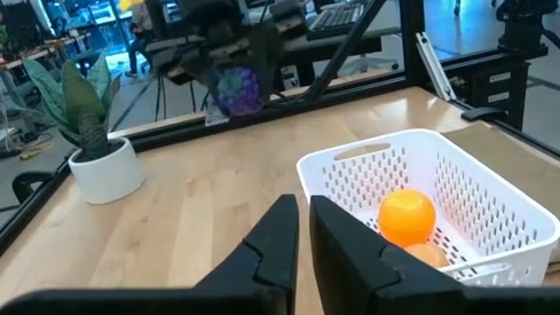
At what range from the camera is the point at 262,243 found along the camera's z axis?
7.5 cm

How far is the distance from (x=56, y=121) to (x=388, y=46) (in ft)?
2.553

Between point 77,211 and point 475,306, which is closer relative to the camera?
point 475,306

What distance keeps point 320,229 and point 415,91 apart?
71.1 cm

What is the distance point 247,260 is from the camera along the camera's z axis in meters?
0.068

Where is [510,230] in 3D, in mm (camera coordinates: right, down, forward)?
(175, 55, 284)

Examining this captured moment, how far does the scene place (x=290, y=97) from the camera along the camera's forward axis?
78.8 centimetres

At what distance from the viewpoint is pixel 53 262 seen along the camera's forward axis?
45.9cm

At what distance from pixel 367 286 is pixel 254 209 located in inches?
16.70

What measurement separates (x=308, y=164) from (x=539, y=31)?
65.8cm

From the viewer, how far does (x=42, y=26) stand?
4101 millimetres

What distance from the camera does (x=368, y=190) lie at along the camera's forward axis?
1.355 feet

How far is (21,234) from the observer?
0.539 m

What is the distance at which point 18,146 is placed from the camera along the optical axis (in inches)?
138.81

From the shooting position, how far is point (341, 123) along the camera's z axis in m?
0.670

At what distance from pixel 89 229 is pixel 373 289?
541 mm

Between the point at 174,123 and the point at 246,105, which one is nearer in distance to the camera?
the point at 246,105

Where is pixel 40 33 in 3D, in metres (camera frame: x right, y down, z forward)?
(-2.712, -1.403, 4.085)

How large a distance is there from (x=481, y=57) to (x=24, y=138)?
408.7cm

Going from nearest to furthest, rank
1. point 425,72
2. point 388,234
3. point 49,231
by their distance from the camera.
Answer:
point 388,234
point 49,231
point 425,72

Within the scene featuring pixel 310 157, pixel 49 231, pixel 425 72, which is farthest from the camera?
pixel 425 72

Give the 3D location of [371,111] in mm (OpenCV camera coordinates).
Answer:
(170, -85, 692)

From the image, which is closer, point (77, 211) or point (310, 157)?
point (310, 157)
